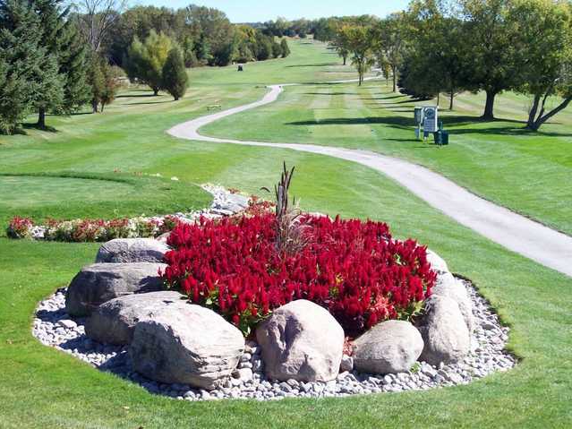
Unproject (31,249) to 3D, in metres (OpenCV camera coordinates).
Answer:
(-5.36, 0.74, 14.86)

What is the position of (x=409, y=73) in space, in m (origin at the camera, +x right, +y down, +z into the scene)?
(12.29, -13.98, 70.13)

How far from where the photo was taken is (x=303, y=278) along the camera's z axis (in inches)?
390

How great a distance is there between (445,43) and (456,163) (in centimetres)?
2391

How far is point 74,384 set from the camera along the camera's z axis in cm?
780

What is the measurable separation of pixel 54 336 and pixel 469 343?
18.6 feet

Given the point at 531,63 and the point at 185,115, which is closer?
the point at 531,63

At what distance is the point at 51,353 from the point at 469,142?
127 ft

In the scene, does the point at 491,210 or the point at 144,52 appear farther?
the point at 144,52

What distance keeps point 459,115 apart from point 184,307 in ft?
197

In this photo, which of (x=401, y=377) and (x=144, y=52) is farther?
(x=144, y=52)

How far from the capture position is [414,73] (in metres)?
62.7

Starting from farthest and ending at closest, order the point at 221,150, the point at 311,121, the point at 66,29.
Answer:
the point at 311,121, the point at 66,29, the point at 221,150

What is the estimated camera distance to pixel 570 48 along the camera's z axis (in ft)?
162

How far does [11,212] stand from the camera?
17.4 metres

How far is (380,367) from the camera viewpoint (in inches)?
343

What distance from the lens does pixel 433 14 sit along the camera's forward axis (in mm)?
61727

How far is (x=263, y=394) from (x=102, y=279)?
3240mm

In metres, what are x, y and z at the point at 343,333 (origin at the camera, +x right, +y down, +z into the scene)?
(0.72, 1.49, 8.83)

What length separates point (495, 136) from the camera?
47.2 metres

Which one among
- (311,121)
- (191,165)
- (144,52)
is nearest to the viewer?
(191,165)

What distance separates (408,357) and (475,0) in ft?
173

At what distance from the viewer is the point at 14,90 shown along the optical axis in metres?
35.0
